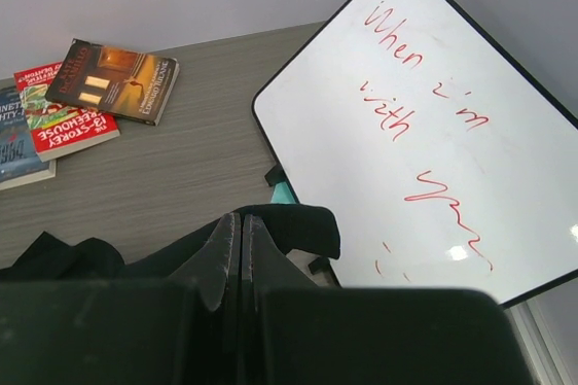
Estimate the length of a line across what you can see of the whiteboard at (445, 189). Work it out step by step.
Real size ≈ 41.1 cm
Opposite edges: (301, 48), (545, 287)
Size in the image = √((545 − 301)² + (287 − 48)²) = 342 px
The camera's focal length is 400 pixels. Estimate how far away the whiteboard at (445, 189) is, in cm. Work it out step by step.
Depth = focal length × real size / size in the image = 400 × 41.1 / 342 = 48.1 cm
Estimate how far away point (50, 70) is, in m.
0.716
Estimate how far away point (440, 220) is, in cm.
42.4
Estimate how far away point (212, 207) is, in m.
0.593
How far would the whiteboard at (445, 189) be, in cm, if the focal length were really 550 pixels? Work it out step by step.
Depth = focal length × real size / size in the image = 550 × 41.1 / 342 = 66.1 cm
